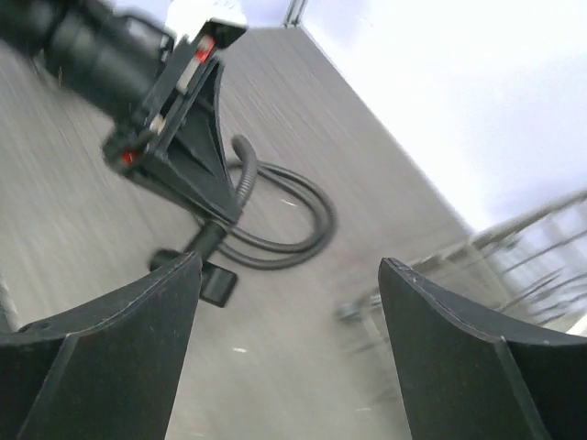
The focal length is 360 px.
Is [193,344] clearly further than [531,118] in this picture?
No

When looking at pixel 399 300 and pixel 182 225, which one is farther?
pixel 182 225

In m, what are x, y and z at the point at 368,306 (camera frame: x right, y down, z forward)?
(0.102, 0.121, 0.499)

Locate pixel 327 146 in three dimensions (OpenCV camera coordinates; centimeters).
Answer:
(6.1, -13.5, 66.2)

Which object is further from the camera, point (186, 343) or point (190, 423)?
point (190, 423)

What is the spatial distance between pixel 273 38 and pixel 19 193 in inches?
22.97

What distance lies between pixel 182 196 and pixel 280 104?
0.477 meters

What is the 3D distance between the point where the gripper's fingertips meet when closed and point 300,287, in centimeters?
35.3

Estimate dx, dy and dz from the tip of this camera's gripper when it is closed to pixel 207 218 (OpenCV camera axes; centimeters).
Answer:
(-6.1, -1.9, 11.6)

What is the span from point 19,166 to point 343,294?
45.4cm

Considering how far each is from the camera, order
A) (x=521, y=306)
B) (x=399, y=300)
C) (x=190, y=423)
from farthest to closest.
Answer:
(x=521, y=306)
(x=190, y=423)
(x=399, y=300)

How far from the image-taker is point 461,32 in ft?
2.007

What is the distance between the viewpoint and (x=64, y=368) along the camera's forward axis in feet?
0.199

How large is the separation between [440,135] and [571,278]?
340mm

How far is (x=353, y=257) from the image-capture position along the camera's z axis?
0.552 metres

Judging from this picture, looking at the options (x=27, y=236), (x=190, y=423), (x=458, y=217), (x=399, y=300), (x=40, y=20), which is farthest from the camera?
(x=458, y=217)

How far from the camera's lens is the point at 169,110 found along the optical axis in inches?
9.04

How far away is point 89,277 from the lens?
407 mm

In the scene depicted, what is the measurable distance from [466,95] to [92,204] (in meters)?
0.631

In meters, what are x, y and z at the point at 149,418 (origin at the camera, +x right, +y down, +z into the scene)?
(-0.040, 0.054, 0.097)

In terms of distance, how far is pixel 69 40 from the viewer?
0.644 ft

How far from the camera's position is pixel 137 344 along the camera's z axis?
8.9cm

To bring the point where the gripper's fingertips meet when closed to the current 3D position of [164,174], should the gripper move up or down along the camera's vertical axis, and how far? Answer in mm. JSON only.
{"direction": "up", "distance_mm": 47}

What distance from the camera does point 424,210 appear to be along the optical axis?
66.2cm

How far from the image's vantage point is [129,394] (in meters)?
0.085

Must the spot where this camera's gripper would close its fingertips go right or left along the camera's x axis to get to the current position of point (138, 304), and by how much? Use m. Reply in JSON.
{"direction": "left", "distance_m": 0.036}

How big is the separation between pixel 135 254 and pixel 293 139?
0.333 metres
